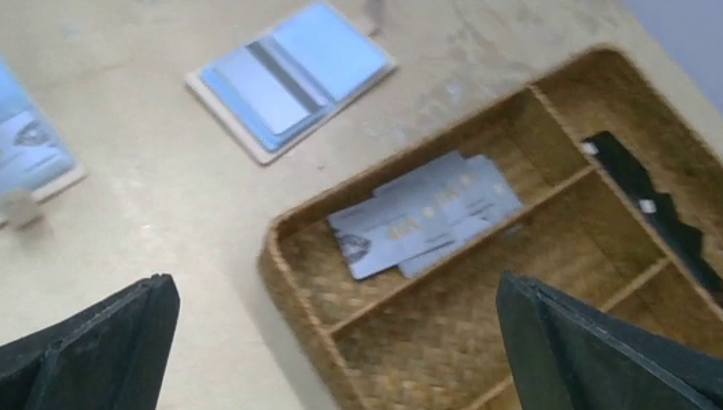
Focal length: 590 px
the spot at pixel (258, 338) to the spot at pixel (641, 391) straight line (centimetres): 36.6
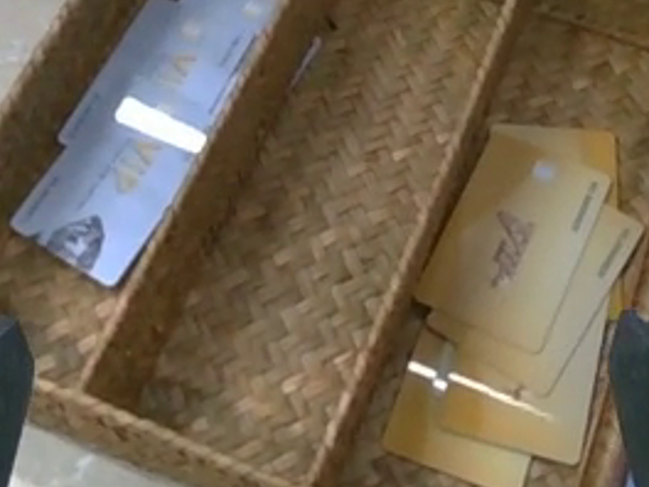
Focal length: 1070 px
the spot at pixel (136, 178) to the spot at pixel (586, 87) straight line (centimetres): 20.1
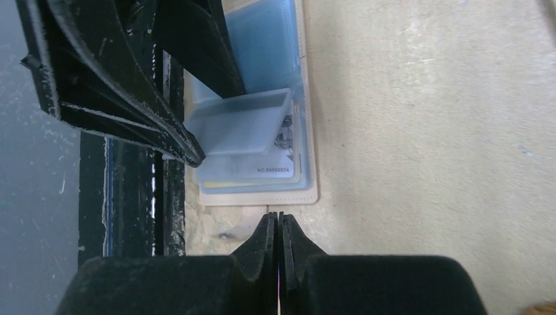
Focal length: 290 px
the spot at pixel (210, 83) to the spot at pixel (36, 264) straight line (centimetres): 33.2
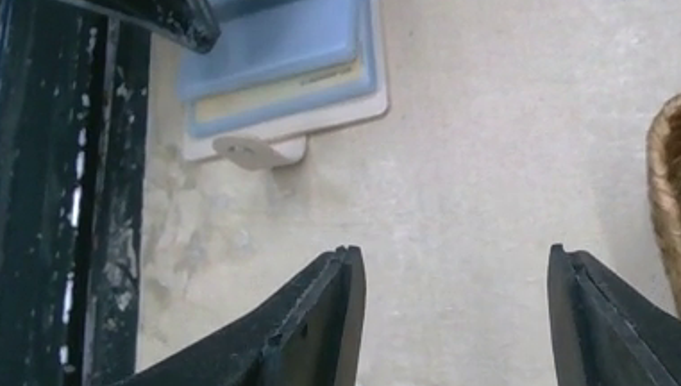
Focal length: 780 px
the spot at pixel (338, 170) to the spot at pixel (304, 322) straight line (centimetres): 24.0
